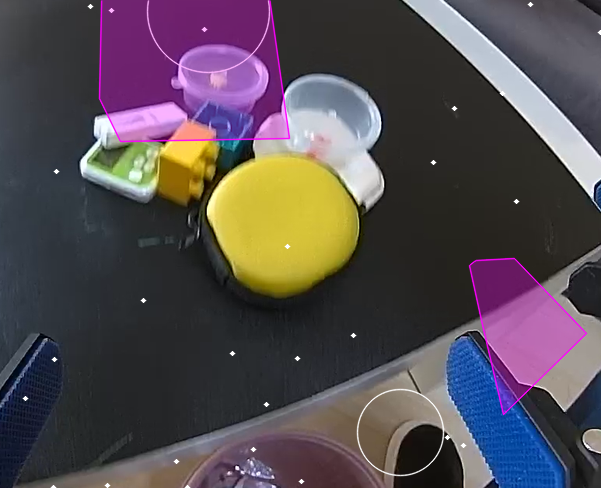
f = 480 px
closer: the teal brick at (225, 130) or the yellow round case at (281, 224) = yellow round case
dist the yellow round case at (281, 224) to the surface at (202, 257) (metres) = 0.048
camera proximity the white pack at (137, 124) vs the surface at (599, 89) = white pack at (137, 124)
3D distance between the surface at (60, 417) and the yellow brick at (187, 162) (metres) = 0.138
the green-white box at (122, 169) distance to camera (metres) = 0.249
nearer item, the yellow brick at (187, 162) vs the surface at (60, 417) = surface at (60, 417)
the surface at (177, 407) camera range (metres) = 0.193
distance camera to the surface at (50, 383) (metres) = 0.099
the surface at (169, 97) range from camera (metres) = 0.305
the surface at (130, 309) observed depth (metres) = 0.213
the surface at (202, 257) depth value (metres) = 0.240
